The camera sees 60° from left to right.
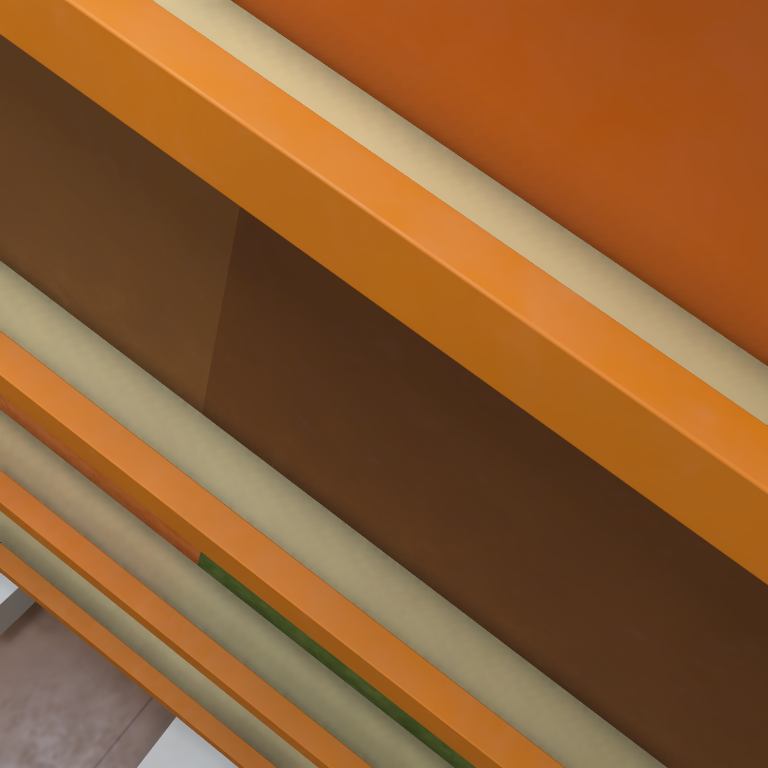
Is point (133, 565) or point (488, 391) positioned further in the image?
point (133, 565)

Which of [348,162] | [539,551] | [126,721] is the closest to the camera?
[348,162]

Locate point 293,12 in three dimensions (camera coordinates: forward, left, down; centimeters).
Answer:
(44.3, 6.0, -24.6)

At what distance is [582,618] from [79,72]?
61.7 centimetres

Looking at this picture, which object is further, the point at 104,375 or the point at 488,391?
the point at 104,375

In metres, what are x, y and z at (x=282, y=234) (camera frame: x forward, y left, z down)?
(0.357, 0.054, -0.080)

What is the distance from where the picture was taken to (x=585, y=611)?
65.2cm

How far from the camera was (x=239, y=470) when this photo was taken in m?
0.795

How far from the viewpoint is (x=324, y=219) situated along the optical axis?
1.096ft

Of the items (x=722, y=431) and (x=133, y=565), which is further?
(x=133, y=565)

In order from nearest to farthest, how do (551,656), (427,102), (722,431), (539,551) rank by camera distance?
(722,431) → (427,102) → (539,551) → (551,656)

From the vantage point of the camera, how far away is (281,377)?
2.228 feet

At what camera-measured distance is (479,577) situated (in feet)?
2.349

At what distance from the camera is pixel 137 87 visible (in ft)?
1.134

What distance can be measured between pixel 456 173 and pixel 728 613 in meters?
0.417

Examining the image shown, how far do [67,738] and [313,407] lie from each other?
5.376 ft

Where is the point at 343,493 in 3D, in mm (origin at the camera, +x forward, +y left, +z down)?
(758, 46, 124)

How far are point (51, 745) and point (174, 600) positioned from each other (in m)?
1.011

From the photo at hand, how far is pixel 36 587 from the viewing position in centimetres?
149.7

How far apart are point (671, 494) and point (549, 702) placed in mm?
530

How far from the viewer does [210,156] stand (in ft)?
1.144

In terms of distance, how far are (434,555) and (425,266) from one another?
486mm

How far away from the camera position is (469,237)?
0.328 metres
